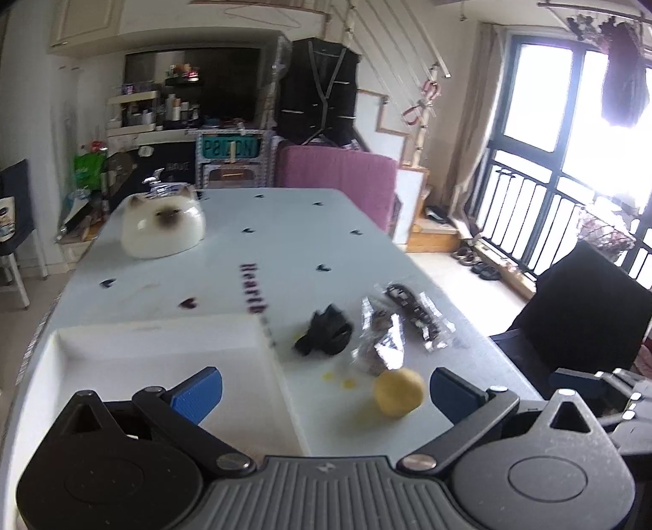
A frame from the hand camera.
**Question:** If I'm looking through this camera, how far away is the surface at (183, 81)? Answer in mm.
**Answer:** 1484 mm

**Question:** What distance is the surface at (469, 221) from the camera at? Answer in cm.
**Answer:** 268.8 cm

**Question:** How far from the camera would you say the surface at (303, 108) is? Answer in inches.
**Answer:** 64.7 in

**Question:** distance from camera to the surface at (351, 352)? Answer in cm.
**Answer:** 39.6 cm

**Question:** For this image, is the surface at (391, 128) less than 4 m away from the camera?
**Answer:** Yes

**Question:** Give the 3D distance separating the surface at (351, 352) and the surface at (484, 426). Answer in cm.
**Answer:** 33.9 cm

